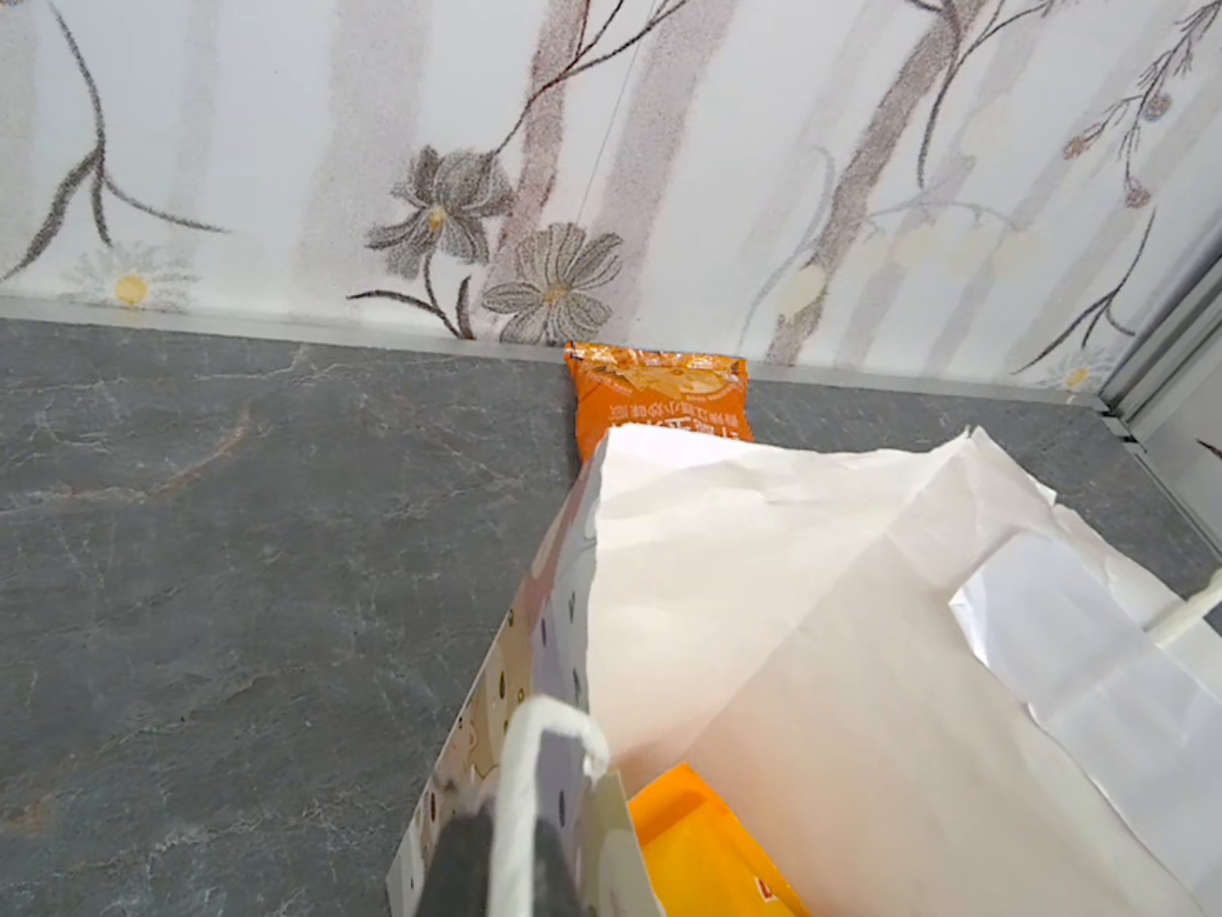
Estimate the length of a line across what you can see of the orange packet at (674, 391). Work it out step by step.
Real size ≈ 12.2 cm
Edge pixels: (578, 403), (748, 382)
Size in pixels = √((748 - 578)² + (403 - 382)²) = 171 px
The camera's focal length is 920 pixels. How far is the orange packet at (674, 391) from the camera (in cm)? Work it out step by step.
Depth = focal length · real size / size in pixels = 920 · 12.2 / 171 = 65.6 cm
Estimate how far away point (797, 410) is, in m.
0.703
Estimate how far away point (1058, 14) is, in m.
0.628
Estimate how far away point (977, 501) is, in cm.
24.5
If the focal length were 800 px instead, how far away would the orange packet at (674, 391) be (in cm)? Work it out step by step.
Depth = focal length · real size / size in pixels = 800 · 12.2 / 171 = 57.1 cm
